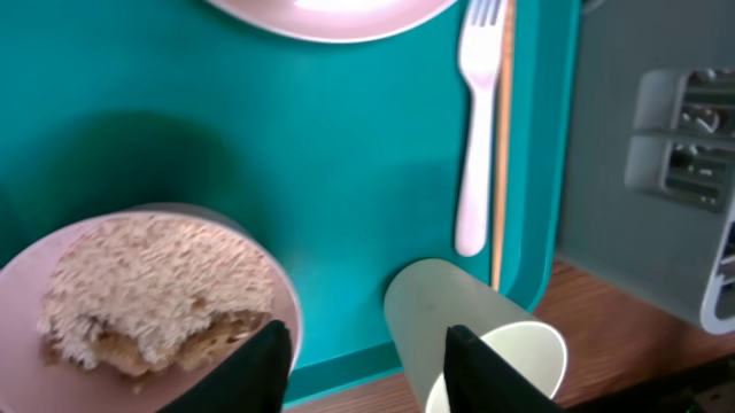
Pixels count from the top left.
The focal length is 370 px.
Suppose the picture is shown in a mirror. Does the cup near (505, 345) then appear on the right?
No.
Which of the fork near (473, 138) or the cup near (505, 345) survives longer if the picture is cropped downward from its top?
The cup.
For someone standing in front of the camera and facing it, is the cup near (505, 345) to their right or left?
Left.
